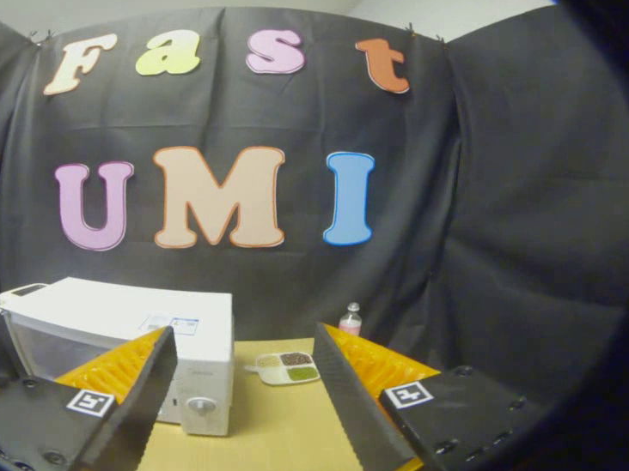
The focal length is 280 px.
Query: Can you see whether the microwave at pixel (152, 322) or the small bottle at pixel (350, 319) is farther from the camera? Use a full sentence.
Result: Given the microwave at pixel (152, 322) and the small bottle at pixel (350, 319), the farther one from the lens is the small bottle.
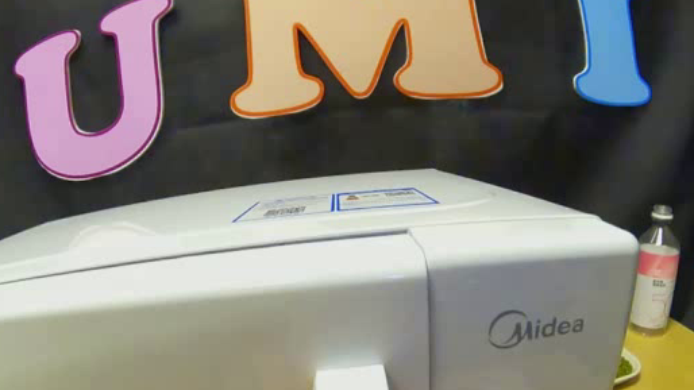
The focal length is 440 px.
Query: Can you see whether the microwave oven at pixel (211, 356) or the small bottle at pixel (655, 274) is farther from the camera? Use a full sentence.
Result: Given the microwave oven at pixel (211, 356) and the small bottle at pixel (655, 274), the farther one from the lens is the small bottle.
